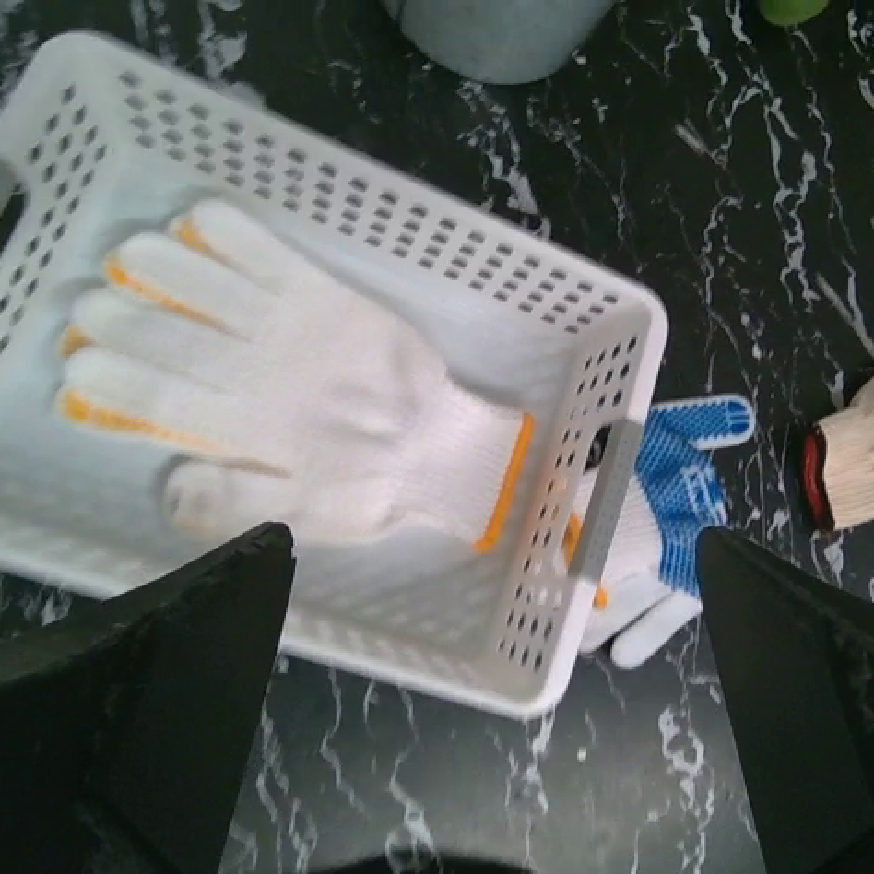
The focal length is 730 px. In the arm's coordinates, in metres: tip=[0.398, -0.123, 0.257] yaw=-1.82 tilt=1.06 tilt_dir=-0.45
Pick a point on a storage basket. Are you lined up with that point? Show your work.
Storage basket: at (382, 203)
Going straight down, the gripper lands at: (347, 552)
Error right in the image ≈ 0.004 m
Error up in the image ≈ 0.163 m
Image right, in the arm's axes = (cos(yaw), sin(yaw)) = (cos(-1.82), sin(-1.82)) = (-0.247, -0.969)
Image up, in the arm's axes = (-sin(yaw), cos(yaw)) = (0.969, -0.247)
Move = error right × image right + error up × image up = 0.004 × (-0.247, -0.969) + 0.163 × (0.969, -0.247) = (0.157, -0.044) m
Target = tip + move = (0.398, -0.123) + (0.157, -0.044) = (0.555, -0.167) m
Distance to move = √(0.157² + (-0.044)²) = 0.163 m
Lined up (within 0.02 m)? 0.163 ≥ 0.02, so no
